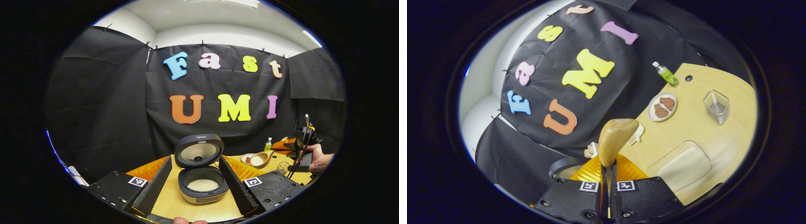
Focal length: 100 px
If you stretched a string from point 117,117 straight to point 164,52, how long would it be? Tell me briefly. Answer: Straight-line distance, point 117,117 to point 164,52: 86.9 centimeters.
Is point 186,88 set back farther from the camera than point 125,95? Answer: yes
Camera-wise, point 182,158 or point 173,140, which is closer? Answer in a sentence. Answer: Point 182,158 and point 173,140 differ in depth, and the closer of them is point 182,158.
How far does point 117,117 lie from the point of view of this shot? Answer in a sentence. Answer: By my estimate, point 117,117 is 56.6 centimeters from the camera.
